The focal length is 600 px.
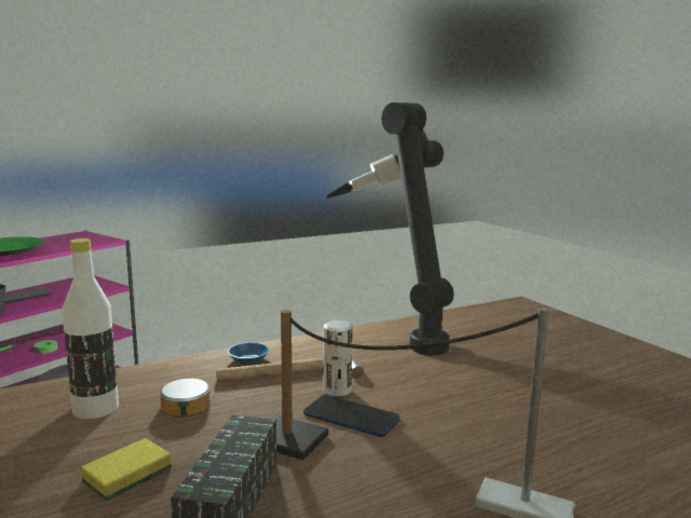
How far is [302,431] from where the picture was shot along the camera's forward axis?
96.1 cm

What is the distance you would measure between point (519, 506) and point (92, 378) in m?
0.694

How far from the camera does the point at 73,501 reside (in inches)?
31.58

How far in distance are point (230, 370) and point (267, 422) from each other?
0.309 metres

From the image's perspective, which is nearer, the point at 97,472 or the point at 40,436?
the point at 97,472

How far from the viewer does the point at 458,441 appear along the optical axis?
966 millimetres

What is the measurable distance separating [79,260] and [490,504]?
28.46 inches

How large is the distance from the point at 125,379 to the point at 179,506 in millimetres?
527

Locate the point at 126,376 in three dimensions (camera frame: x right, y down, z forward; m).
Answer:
(-0.430, 0.231, 1.180)

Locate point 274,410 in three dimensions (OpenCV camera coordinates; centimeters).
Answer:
(-12.4, 26.6, 105.5)

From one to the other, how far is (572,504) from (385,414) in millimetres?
334

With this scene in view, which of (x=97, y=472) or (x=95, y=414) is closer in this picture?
(x=97, y=472)

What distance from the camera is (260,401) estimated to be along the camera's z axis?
108.5cm

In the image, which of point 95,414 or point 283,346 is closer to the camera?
point 283,346

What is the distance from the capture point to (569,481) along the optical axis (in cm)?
86.7

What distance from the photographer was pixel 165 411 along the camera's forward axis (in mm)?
1030

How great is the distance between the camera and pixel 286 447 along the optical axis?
0.915 metres

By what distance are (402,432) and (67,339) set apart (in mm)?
573

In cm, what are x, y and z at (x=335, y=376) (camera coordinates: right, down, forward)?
(-1.9, 21.3, 109.3)

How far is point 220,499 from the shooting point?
69.6 cm

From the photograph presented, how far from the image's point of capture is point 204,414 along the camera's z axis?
1036 mm
